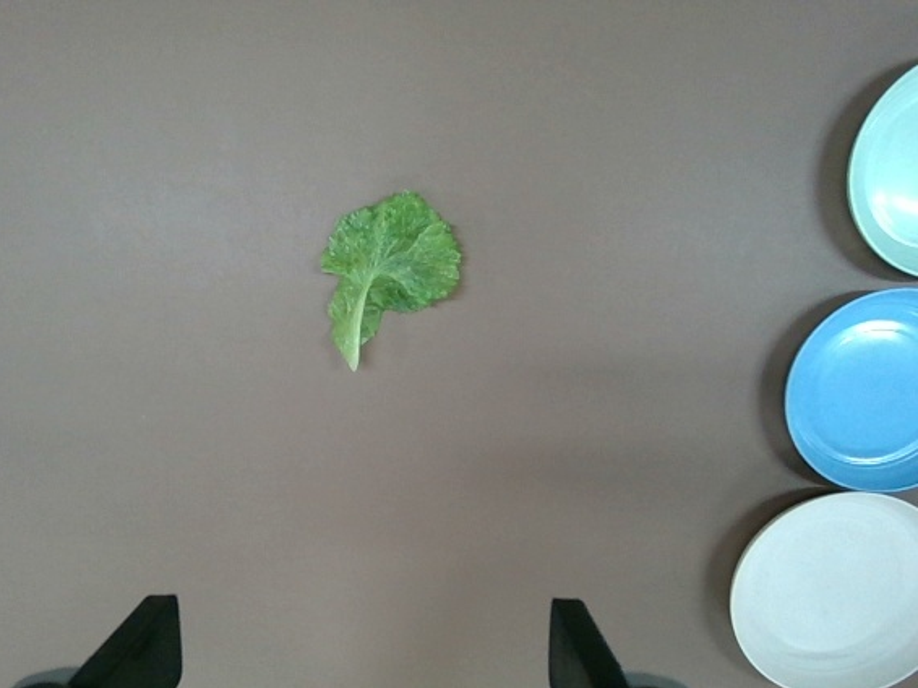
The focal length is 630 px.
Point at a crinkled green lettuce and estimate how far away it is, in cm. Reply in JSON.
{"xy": [393, 252], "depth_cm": 59.7}
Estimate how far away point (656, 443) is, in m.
0.637
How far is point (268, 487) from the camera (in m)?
0.659
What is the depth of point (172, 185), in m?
0.606
